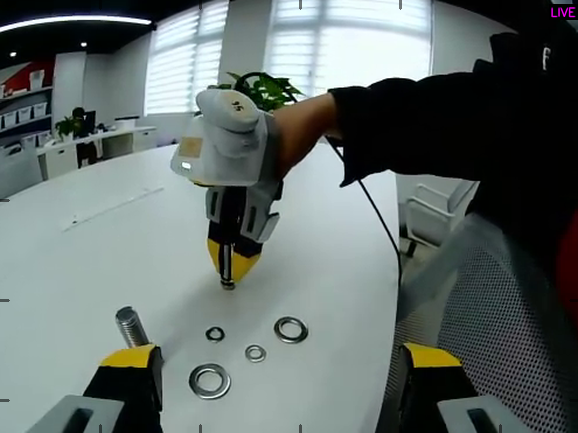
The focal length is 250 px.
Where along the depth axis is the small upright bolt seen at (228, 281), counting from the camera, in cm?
Around 28.1 centimetres

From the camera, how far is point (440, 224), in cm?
Around 120.9 centimetres

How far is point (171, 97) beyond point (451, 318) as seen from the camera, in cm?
Around 312.7 centimetres

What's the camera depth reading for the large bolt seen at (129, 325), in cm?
Around 13.8 centimetres

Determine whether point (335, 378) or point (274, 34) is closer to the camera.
Point (335, 378)

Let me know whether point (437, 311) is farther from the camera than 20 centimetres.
Yes

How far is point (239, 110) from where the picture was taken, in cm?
Around 15.1 centimetres

